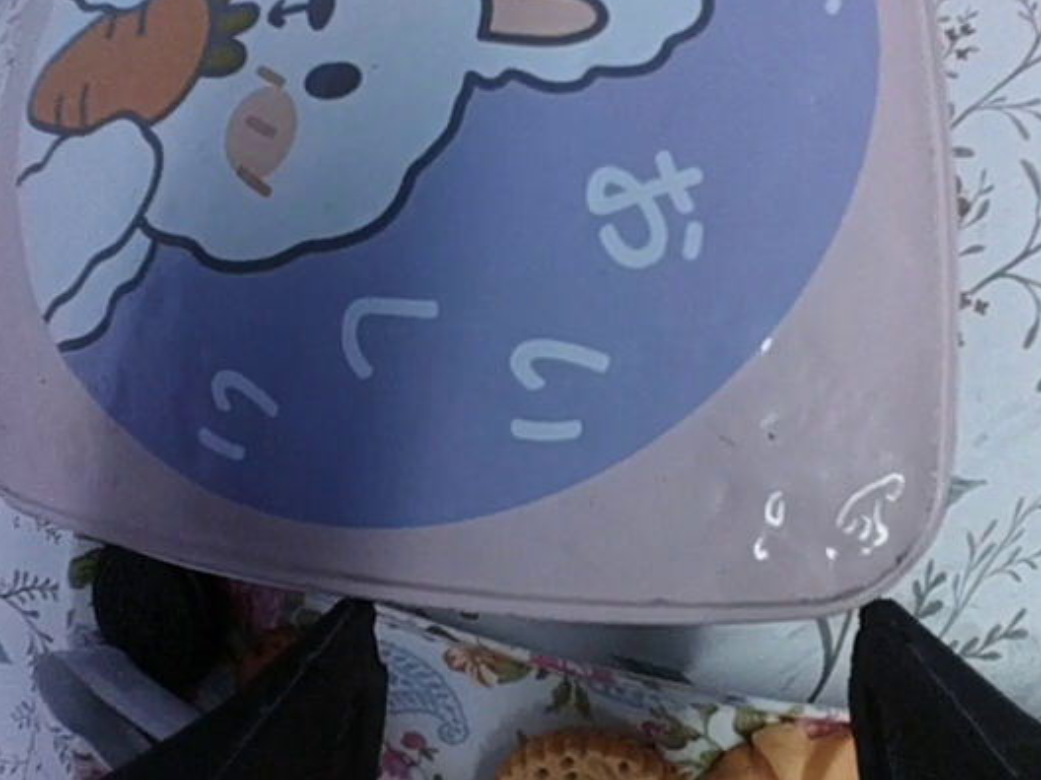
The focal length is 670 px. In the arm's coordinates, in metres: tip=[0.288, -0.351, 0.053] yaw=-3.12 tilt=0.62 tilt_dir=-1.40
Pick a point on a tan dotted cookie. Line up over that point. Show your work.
Tan dotted cookie: at (574, 753)
Going straight down, the gripper lands at: (642, 570)
Gap right in the picture ≈ -0.014 m
Gap up in the picture ≈ -0.041 m
Picture right, in the arm's axes = (cos(yaw), sin(yaw)) = (cos(-3.12), sin(-3.12)) = (-1.000, -0.022)
Picture up, in the arm's axes = (-sin(yaw), cos(yaw)) = (0.022, -1.000)
Move = gap right × picture right + gap up × picture up = -0.014 × (-1.000, -0.022) + (-0.041) × (0.022, -1.000) = (0.013, 0.041) m
Goal = tip + move = (0.288, -0.351) + (0.013, 0.041) = (0.301, -0.310) m
Distance to move = √(0.013² + 0.041²) = 0.043 m
Lined up before the move (within 0.02 m)? 0.043 ≥ 0.02, so no
